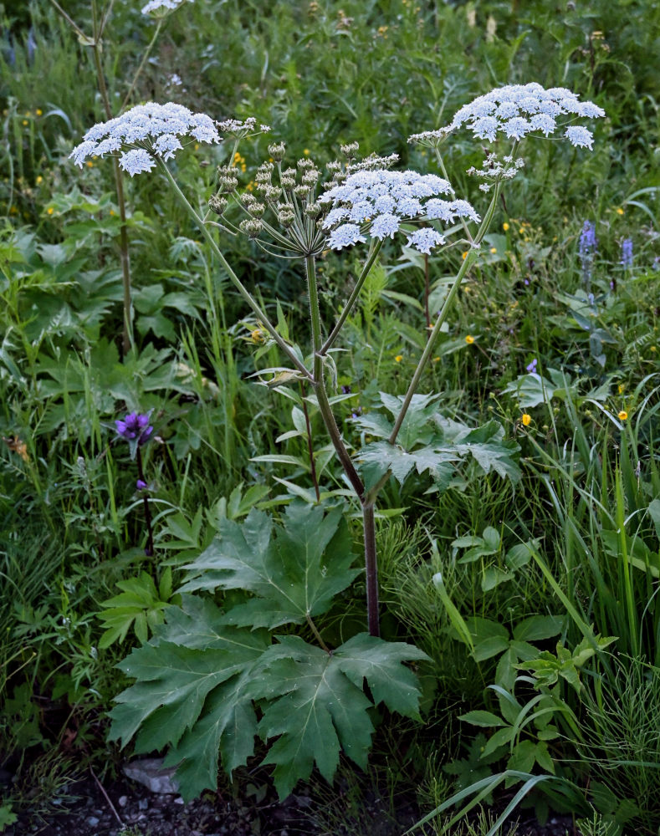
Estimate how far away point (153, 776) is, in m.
2.201
